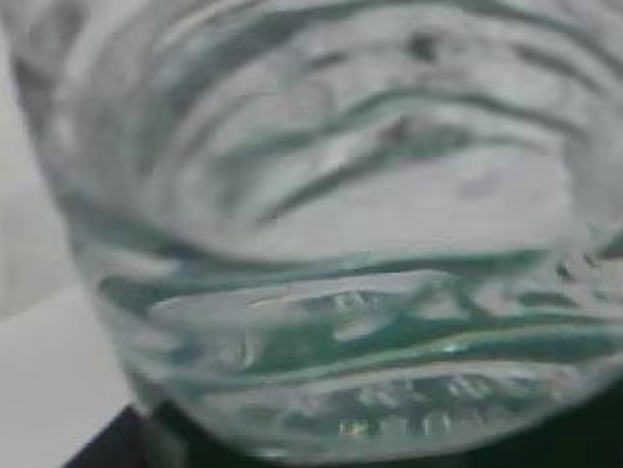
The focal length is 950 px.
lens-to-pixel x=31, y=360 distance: 0.351 metres
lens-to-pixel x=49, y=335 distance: 0.361 metres
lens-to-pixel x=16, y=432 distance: 0.323 metres
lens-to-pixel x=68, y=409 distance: 0.330 metres
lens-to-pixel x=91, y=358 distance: 0.350 metres
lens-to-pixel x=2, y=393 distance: 0.338 metres
